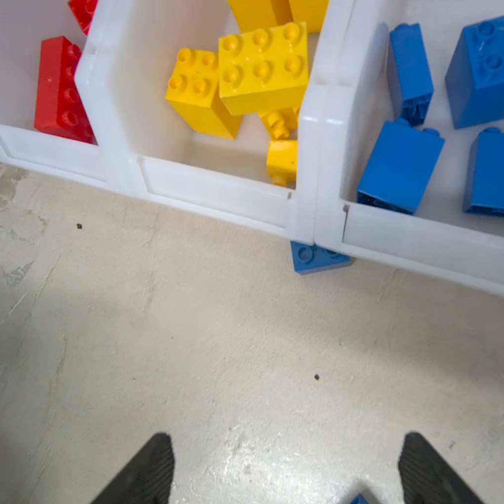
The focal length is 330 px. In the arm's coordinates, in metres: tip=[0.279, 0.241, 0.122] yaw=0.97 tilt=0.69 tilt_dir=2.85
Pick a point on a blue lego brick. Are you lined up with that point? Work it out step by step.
Blue lego brick: pixel (497, 69)
Going straight down, the gripper lands at: (328, 390)
Offset right in the image ≈ 0.089 m
Offset up in the image ≈ 0.145 m
Image right, in the arm's axes = (cos(yaw), sin(yaw)) = (cos(0.97), sin(0.97)) = (0.565, 0.825)
Image up, in the arm's axes = (-sin(yaw), cos(yaw)) = (-0.825, 0.565)
Move = offset right * image right + offset up * image up = 0.089 * (0.565, 0.825) + 0.145 * (-0.825, 0.565) = (-0.069, 0.155) m
New position = tip + move = (0.279, 0.241) + (-0.069, 0.155) = (0.210, 0.396) m
Distance to move = sqrt((-0.069)^2 + 0.155^2) = 0.170 m
Lined up (within 0.02 m)? 0.170 >= 0.02, so no
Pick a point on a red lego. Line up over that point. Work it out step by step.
Red lego: pixel (60, 118)
Going straight down, the gripper lands at: (328, 390)
Offset right in the image ≈ -0.179 m
Offset up in the image ≈ 0.172 m
Image right, in the arm's axes = (cos(yaw), sin(yaw)) = (cos(0.97), sin(0.97)) = (0.565, 0.825)
Image up, in the arm's axes = (-sin(yaw), cos(yaw)) = (-0.825, 0.565)
Move = offset right * image right + offset up * image up = -0.179 * (0.565, 0.825) + 0.172 * (-0.825, 0.565) = (-0.243, -0.050) m
New position = tip + move = (0.279, 0.241) + (-0.243, -0.050) = (0.036, 0.191) m
Distance to move = sqrt((-0.243)^2 + (-0.050)^2) = 0.248 m
Lined up before moving (within 0.02 m)? 0.248 >= 0.02, so no
